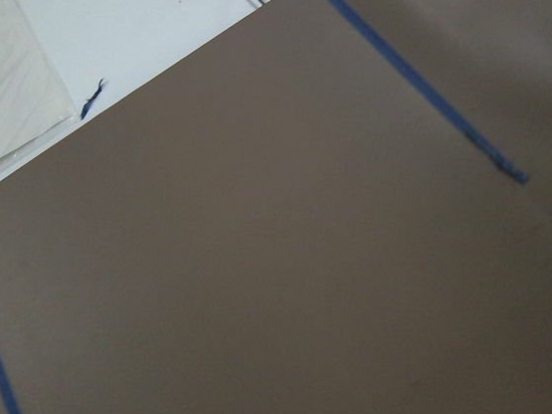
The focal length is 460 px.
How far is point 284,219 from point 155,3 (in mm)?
385

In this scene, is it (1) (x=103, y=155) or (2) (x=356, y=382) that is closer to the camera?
(2) (x=356, y=382)

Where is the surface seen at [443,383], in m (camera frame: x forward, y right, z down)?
(0.298, 0.106, 0.112)

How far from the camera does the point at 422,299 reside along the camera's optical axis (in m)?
0.315

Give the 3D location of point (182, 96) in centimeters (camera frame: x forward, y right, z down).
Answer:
(39.9, -8.1, -9.7)

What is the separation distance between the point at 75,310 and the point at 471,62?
36.3cm

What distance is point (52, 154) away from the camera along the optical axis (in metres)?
0.404

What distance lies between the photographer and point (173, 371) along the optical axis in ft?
1.080

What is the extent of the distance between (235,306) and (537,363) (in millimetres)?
198

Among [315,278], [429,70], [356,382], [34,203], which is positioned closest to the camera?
[356,382]

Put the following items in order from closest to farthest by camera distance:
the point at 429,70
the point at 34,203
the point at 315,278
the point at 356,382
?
1. the point at 356,382
2. the point at 315,278
3. the point at 429,70
4. the point at 34,203

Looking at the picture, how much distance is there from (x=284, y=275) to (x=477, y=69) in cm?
21.6

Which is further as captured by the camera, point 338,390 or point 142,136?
point 142,136

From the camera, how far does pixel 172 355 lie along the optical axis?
13.09 inches

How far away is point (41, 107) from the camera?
555 mm

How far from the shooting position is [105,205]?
0.379m

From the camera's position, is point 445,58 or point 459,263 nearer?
point 459,263

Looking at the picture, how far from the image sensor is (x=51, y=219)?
15.12 inches

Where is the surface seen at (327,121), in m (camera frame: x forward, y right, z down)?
(0.368, 0.041, -0.068)

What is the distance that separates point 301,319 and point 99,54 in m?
0.432

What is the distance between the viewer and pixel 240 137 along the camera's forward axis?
37.7 centimetres

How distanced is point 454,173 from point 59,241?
314mm

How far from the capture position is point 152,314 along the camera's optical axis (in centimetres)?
34.4
